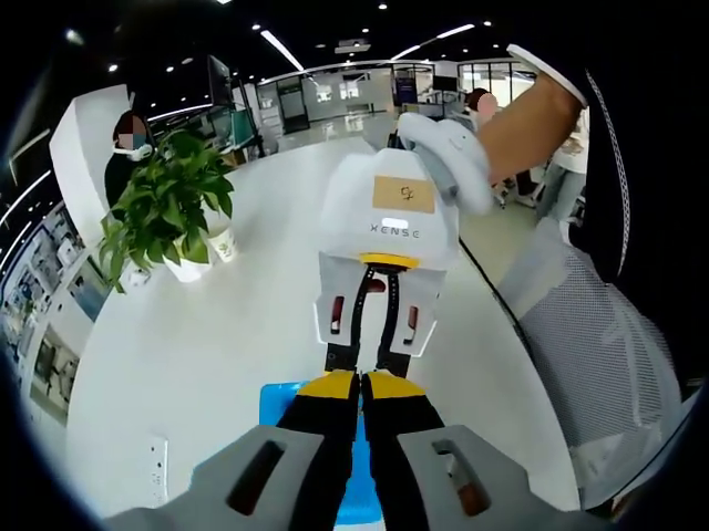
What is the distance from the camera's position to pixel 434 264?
0.325 ft

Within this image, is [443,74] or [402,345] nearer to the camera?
[402,345]

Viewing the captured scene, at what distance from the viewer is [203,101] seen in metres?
3.507

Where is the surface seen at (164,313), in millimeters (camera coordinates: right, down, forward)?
(-462, 113, 404)

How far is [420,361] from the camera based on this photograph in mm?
288

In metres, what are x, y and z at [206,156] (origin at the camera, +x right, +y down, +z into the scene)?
(-0.285, -0.206, 0.334)

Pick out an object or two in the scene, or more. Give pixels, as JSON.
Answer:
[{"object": "person", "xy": [131, 149]}]

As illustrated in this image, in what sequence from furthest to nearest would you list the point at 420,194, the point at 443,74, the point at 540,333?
the point at 443,74, the point at 540,333, the point at 420,194

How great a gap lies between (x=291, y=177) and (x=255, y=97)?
5438 millimetres

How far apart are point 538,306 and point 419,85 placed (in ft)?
18.543

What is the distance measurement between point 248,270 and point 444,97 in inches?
210.89

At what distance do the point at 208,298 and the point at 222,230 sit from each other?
0.521 ft

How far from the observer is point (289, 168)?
1040 mm

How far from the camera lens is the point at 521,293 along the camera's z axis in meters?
0.313

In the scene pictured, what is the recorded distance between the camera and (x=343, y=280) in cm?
15.6

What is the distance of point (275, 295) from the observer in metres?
0.412

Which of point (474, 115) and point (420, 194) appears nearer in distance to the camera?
point (420, 194)

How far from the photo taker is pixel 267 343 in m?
0.336
